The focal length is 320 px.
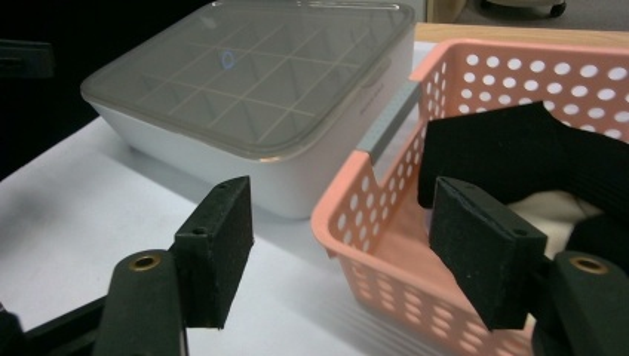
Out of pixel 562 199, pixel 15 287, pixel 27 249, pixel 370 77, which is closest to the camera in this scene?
pixel 562 199

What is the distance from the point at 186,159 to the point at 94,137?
0.233m

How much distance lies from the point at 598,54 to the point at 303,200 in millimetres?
222

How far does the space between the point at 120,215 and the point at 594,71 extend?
408 millimetres

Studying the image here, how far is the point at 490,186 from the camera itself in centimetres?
19.4

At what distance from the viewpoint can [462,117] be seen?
0.773 feet

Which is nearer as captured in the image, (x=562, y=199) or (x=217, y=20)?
(x=562, y=199)

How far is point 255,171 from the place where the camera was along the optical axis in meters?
0.224

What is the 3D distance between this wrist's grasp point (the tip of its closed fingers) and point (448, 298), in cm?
6.2

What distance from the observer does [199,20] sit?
1.442 feet

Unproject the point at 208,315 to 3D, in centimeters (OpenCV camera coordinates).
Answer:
(-2.4, 3.1, 7.2)

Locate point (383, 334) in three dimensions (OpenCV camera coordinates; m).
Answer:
(0.043, 0.096, 0.197)

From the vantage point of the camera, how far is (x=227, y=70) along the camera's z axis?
0.326 m

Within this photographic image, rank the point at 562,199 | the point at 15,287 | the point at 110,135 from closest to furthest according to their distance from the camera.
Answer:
the point at 562,199
the point at 15,287
the point at 110,135

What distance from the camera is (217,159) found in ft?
0.801

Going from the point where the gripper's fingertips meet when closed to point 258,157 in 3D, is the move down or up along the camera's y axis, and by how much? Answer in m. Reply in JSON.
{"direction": "up", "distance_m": 0.022}

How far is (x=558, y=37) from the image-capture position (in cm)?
40.2

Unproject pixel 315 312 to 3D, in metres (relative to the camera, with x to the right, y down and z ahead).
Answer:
(0.002, 0.089, 0.215)

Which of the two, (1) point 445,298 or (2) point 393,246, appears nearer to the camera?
(1) point 445,298

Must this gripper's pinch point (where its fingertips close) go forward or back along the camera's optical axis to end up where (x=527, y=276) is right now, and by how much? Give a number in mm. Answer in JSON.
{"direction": "back", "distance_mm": 43}

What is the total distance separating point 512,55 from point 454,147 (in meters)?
0.093

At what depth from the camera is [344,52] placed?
0.291 meters

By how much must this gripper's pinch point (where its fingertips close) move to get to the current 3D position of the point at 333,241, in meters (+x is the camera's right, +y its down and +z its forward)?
(0.001, 0.022, 0.044)

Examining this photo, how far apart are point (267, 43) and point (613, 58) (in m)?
0.292

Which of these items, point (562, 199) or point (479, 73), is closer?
point (562, 199)

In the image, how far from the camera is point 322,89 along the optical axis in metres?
0.251

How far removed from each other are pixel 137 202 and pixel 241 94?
156mm
